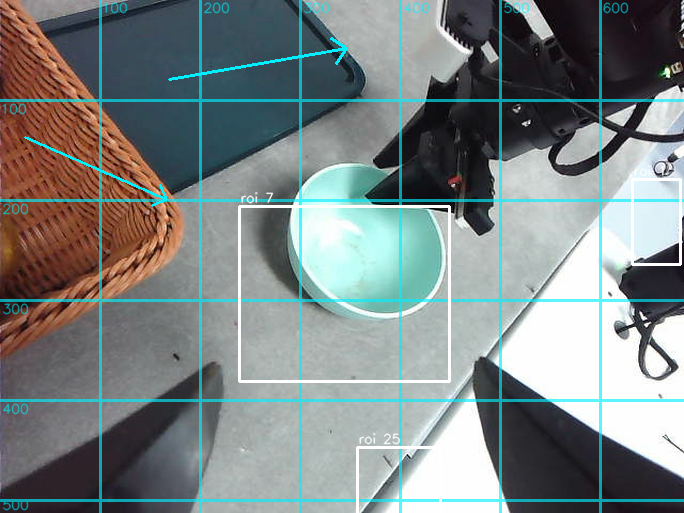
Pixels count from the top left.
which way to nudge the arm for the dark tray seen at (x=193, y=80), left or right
left
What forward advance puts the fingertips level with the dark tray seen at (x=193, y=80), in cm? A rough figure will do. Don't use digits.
thirty-two centimetres
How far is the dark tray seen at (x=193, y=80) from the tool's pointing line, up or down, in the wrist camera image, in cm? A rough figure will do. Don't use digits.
up by seven centimetres
